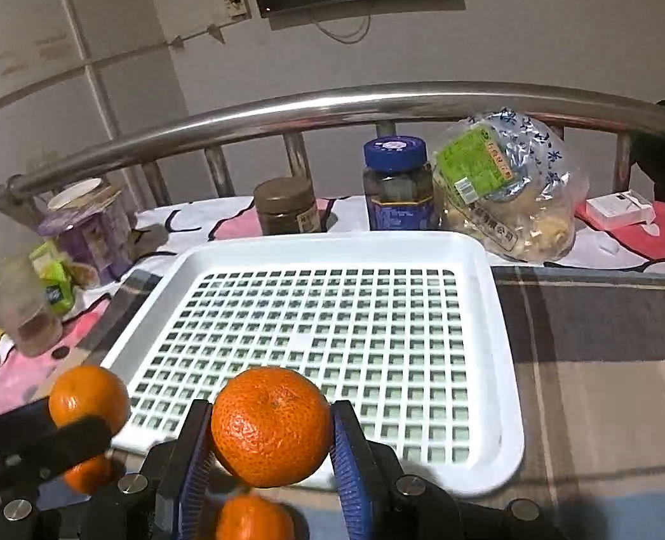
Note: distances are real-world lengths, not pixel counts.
Point (209,179) and point (414,14) are 122cm apart.
Point (298,105) has a depth from the camera of 55cm.
The distance between the lens and point (414,14) is 126cm.
Point (525,216) appears at a camera distance of 37cm.
Seen from the camera, point (434,472) lies at a depth of 18cm.
